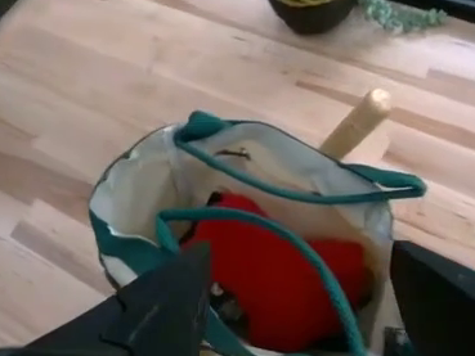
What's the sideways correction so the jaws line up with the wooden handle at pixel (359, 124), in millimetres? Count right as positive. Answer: 39
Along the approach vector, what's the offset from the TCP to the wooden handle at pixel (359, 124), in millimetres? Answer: 135
